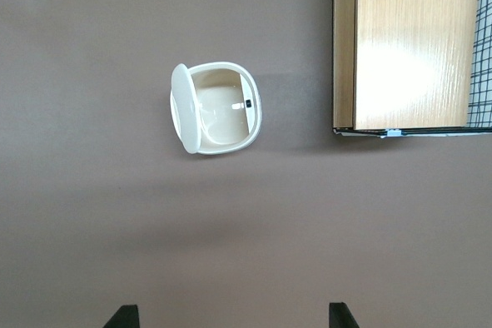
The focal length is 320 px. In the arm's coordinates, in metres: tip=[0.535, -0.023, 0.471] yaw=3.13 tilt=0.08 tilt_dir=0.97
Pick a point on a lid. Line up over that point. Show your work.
Lid: pixel (182, 86)
Spot straight below the gripper: (263, 171)
Offset right in the image: about -0.105 m
Offset up in the image: about 0.142 m
Image right, in the arm's axes = (cos(yaw), sin(yaw)) = (cos(3.13), sin(3.13)) = (-1.000, 0.012)
Image up, in the arm's axes = (-sin(yaw), cos(yaw)) = (-0.012, -1.000)
Move = offset right * image right + offset up * image up = -0.105 * (-1.000, 0.012) + 0.142 * (-0.012, -1.000) = (0.103, -0.143) m
New position = tip + move = (0.535, -0.023) + (0.103, -0.143) = (0.638, -0.166) m
Length of the move = sqrt(0.103^2 + (-0.143)^2) = 0.176 m
Lined up to begin with (within 0.02 m)? 0.176 >= 0.02, so no
